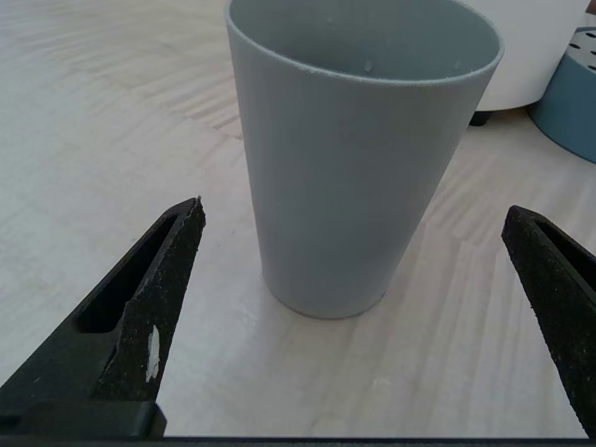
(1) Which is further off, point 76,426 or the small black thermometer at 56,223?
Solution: No small black thermometer in this image.
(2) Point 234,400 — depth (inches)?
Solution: 6 inches.
